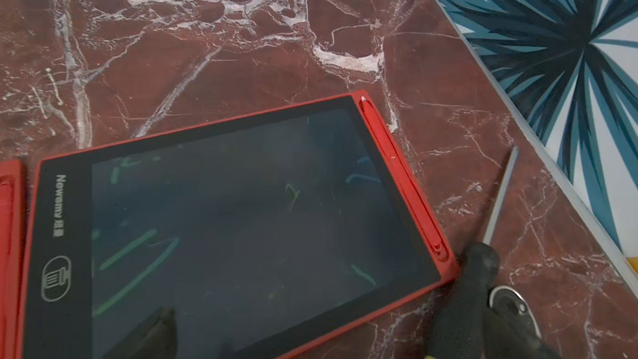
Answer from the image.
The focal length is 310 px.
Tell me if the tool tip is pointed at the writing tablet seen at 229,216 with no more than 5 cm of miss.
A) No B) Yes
A) No
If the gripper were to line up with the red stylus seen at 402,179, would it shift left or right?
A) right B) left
A) right
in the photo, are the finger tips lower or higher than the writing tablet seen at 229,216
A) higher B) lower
B) lower
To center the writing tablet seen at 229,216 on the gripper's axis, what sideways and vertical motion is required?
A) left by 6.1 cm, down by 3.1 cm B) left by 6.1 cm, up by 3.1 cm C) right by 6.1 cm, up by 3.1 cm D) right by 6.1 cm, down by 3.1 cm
A) left by 6.1 cm, down by 3.1 cm
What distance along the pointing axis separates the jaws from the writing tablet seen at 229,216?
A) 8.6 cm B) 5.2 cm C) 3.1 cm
A) 8.6 cm
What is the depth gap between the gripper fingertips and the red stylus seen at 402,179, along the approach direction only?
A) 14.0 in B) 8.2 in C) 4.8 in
C) 4.8 in
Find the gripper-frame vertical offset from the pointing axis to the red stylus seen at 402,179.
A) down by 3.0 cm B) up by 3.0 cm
A) down by 3.0 cm
